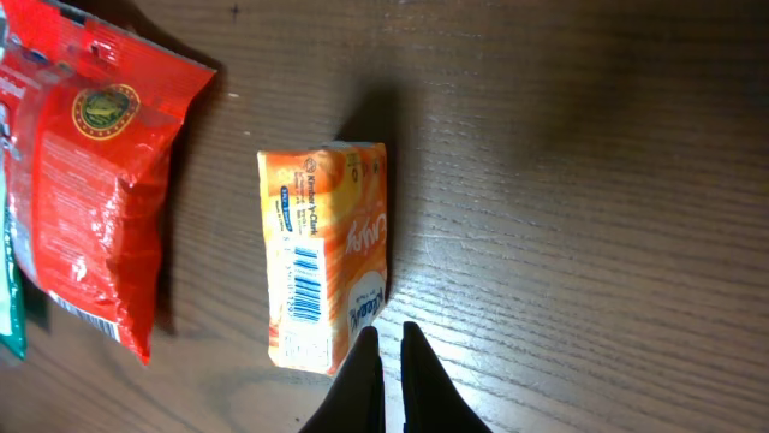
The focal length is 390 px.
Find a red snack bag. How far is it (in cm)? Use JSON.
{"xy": [97, 89], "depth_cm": 17.2}
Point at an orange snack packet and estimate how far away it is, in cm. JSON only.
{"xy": [325, 184], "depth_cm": 11.4}
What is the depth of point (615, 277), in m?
0.141
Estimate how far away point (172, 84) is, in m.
0.169
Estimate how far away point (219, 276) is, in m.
0.203
